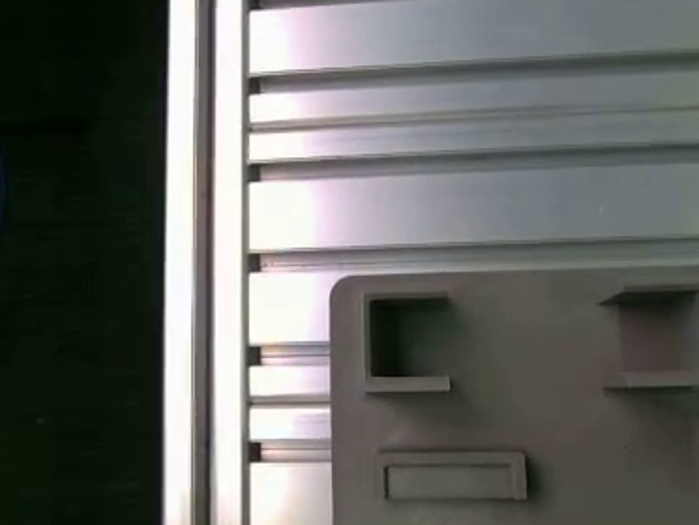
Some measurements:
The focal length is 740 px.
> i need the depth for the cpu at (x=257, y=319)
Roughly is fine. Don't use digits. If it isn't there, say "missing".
missing
